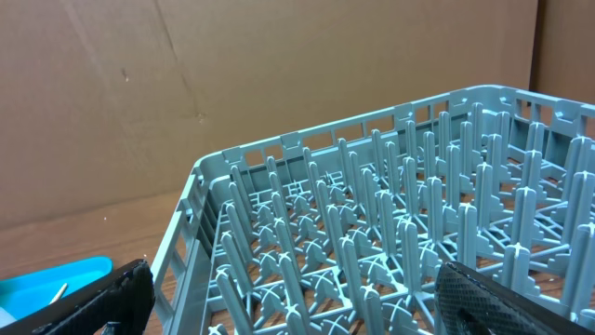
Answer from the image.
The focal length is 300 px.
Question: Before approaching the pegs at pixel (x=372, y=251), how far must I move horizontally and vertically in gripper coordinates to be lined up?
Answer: Move 85 mm to the right and 154 mm down.

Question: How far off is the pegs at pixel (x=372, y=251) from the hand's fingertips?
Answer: It's 261 mm.

